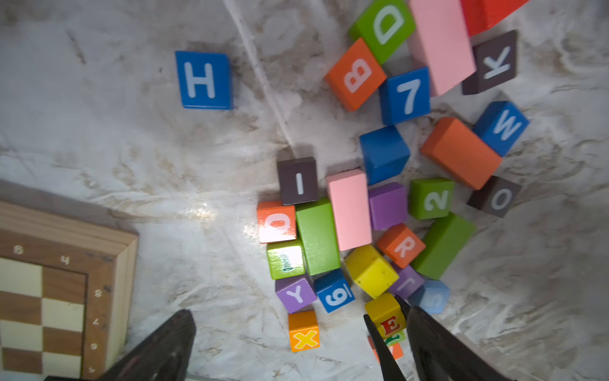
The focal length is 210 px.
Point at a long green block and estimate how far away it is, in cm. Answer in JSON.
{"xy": [451, 230], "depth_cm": 19.0}
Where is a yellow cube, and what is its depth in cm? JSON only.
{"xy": [373, 273], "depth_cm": 17.6}
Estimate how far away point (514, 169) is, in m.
0.196
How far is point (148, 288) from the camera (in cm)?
18.8
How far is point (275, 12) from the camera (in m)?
0.136
